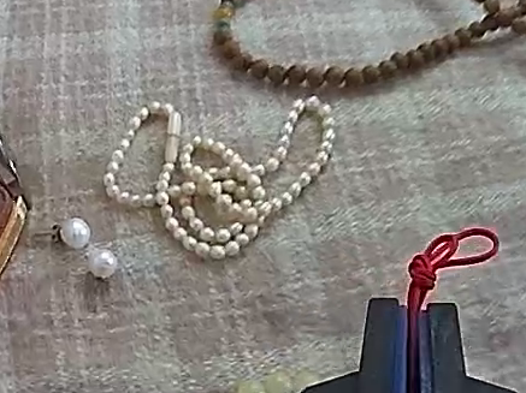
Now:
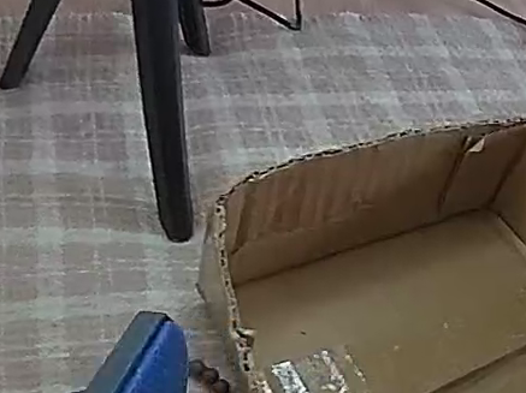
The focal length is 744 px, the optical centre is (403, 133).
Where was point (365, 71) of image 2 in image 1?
out of view
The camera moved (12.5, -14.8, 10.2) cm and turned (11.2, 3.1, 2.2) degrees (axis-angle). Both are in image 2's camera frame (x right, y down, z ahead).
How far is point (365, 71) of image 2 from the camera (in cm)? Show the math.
In image 1: out of view, so can't triangulate
Depth by eye ~ 44.0 cm
